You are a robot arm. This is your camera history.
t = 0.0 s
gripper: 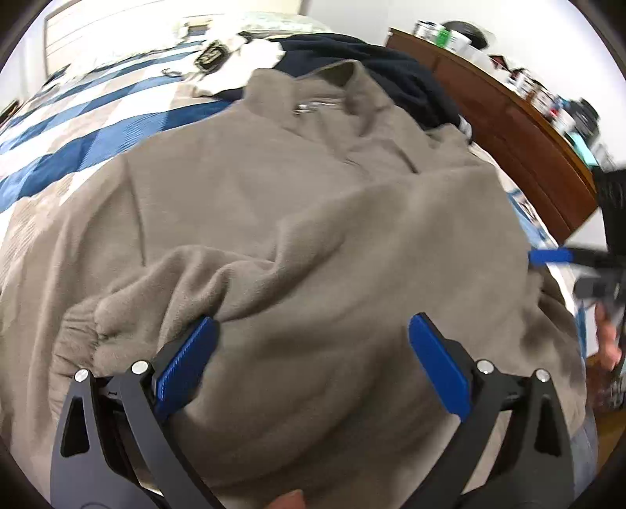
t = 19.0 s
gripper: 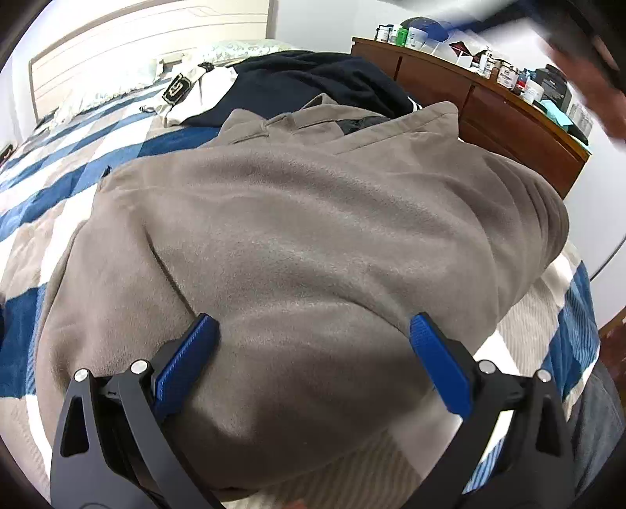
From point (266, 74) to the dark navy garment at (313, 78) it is 0.095 m.
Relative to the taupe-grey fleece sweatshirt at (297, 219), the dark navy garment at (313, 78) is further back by 0.220 m.
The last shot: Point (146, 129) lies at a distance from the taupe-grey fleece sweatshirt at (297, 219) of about 0.489 m.
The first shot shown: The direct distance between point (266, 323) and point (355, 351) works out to 0.052 m.
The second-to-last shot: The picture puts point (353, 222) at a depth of 0.162 m.
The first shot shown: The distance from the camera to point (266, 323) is 0.119 m.
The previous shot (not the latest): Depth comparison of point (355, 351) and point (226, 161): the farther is point (226, 161).
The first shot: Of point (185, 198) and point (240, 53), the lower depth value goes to point (185, 198).
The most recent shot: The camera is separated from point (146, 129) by 0.375 m.
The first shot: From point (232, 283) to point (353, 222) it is 0.088 m.
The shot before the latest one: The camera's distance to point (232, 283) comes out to 0.120 m.
